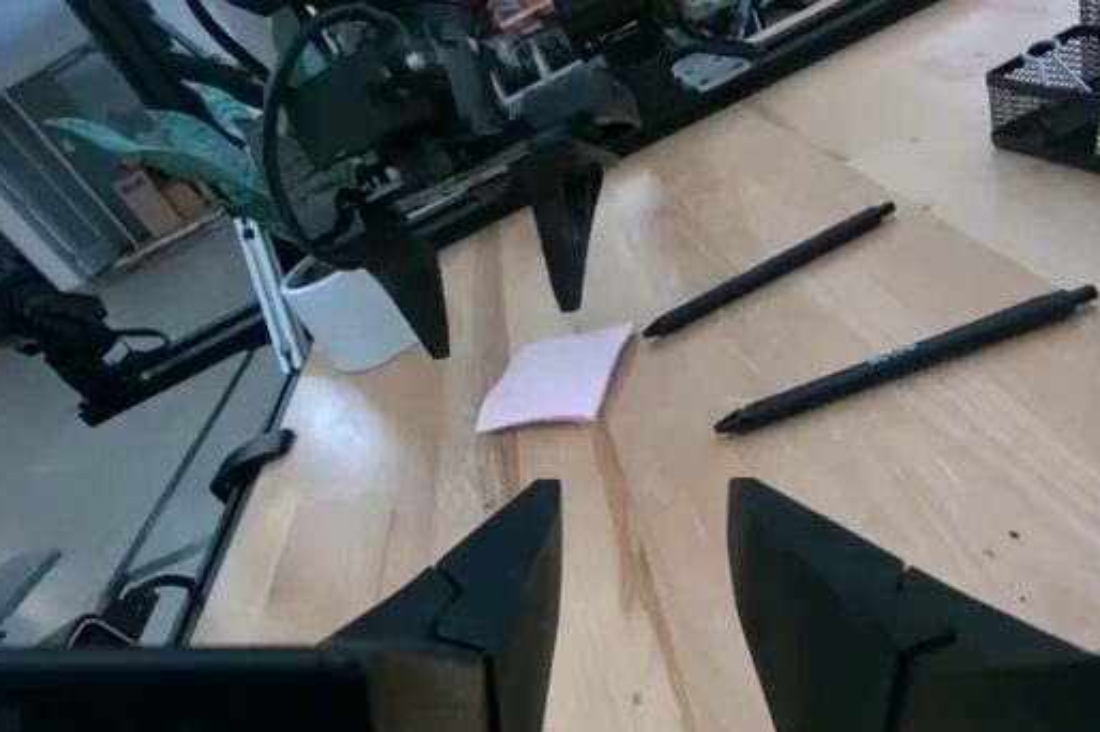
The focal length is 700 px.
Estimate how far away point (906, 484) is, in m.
0.230
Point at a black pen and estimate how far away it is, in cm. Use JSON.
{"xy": [1049, 309], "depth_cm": 25.4}
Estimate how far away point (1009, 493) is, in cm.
21.1
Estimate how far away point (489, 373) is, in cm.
41.8
